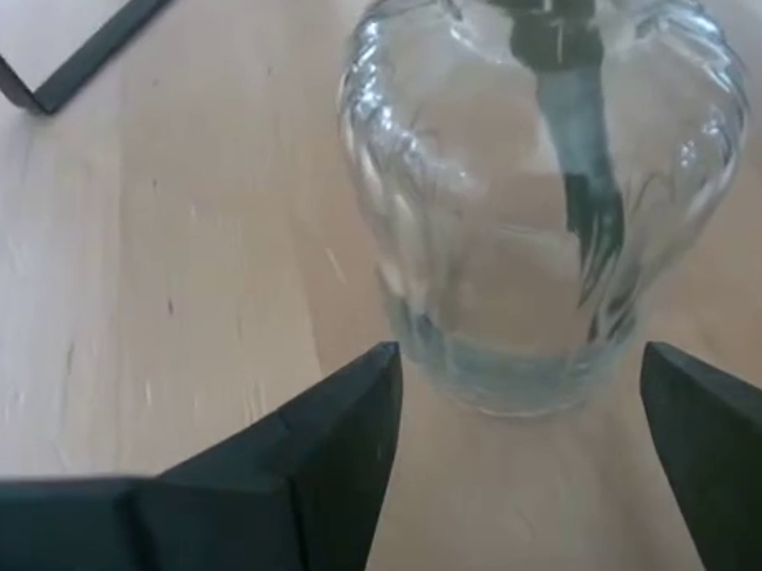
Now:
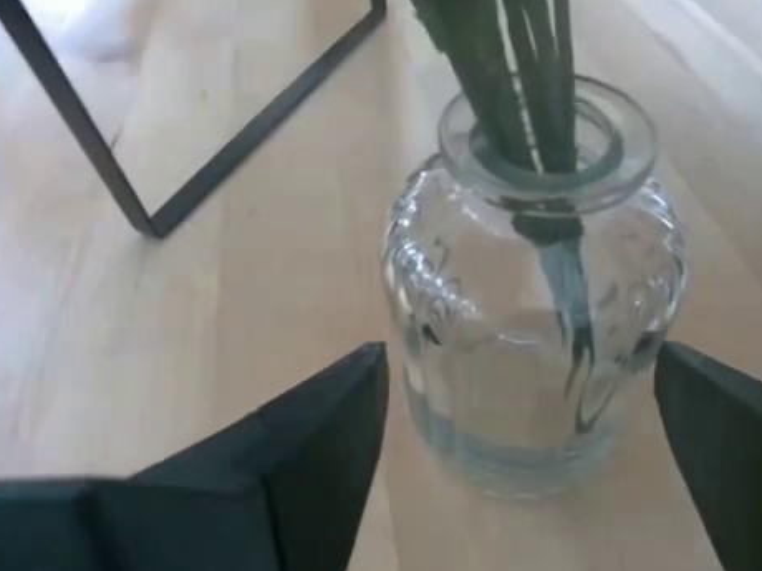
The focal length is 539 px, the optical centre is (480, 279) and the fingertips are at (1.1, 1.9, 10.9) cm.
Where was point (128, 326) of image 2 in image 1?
[17, 212]
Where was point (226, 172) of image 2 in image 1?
[123, 40]
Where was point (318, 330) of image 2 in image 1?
[240, 209]
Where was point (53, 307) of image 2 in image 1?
out of view
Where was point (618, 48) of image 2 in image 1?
out of view
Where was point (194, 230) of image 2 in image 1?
[88, 105]
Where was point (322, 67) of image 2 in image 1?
out of view
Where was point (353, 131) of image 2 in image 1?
out of view
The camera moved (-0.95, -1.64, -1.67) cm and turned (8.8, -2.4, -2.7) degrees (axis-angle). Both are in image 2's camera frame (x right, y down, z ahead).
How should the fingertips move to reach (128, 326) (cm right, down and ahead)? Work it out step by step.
Match in image 1: (17, 212)
Lens distortion: small
Without the rotation = (17, 212) rotated by (-8.8, 2.4, 2.7) degrees = (61, 276)
Disparity in x = 61 − 128 = -67 px
Pixels from centre = 61 − 480 = -419 px
Depth = (focal length × move right − pixels from centre × move ahead) / disparity = (539 × (-0.95) − (-419) × (-1.67)) / (-67) = (-512.05 − 699.73) / (-67) = -1211.78 / (-67) = 18.1 cm
Right of the camera ≈ -12.0 cm
Down from the camera ≈ 1.6 cm
From the fingertips = (right, down, depth) − fingertips = (-12.0, 1.6, 18.1) − (1.1, 1.9, 10.9) = (-13.1, -0.3, 7.2) cm
Between the fingers? no
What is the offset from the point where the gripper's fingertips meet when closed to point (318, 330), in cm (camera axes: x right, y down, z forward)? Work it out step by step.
Match in image 1: (240, 209)
Lens distortion: small
Without the rotation = (240, 209) rotated by (-8.8, 2.4, 2.7) degrees = (270, 282)
Disparity in x = 270 − 318 = -48 px
Pixels from centre = 270 − 480 = -210 px
Depth = (focal length × move right − pixels from centre × move ahead) / disparity = (539 × (-0.95) − (-210) × (-1.67)) / (-48) = (-512.05 − 350.7) / (-48) = -862.75 / (-48) = 18.0 cm
Right of the camera = (x − centre x) × depth / focal length = (318 − 480) × 18.0 / 539 = -5.4 cm
Down from the camera = (y − centre y) × depth / focal length = (330 − 279) × 18.0 / 539 = 1.7 cm
From the fingertips = (right, down, depth) − fingertips = (-5.4, 1.7, 18.0) − (1.1, 1.9, 10.9) = (-6.5, -0.2, 7.1) cm
Between the fingers? no
